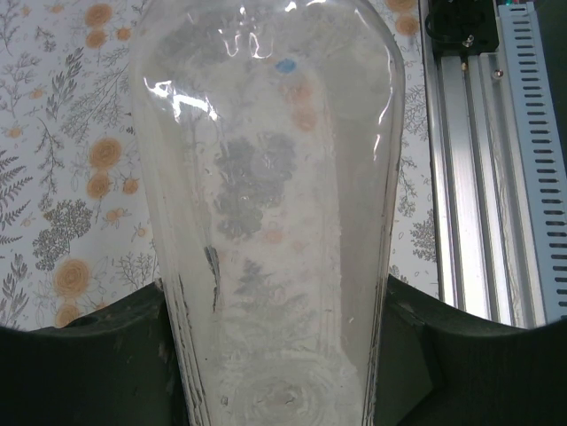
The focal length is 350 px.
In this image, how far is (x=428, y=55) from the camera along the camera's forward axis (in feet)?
1.329

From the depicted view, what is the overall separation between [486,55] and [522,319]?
29.3 cm

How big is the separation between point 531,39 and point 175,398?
0.506 m

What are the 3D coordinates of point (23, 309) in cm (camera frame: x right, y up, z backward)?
(-27.3, -10.2, -36.6)

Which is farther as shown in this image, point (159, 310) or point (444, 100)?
point (444, 100)

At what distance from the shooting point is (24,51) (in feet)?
1.540

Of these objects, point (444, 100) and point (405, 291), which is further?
point (444, 100)

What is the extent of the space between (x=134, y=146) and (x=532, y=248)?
1.441 feet

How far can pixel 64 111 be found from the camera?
43.4 cm

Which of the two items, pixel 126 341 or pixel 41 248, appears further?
pixel 41 248

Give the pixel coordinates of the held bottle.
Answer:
[285, 65]

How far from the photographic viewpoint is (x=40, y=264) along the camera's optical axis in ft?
1.242

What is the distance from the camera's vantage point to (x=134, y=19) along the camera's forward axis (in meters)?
0.465

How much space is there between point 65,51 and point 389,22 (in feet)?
1.397

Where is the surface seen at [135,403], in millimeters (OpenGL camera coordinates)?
(-30, -40, -72)

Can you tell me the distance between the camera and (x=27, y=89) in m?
0.450

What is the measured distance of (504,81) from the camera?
0.386 metres

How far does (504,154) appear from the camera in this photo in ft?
1.188
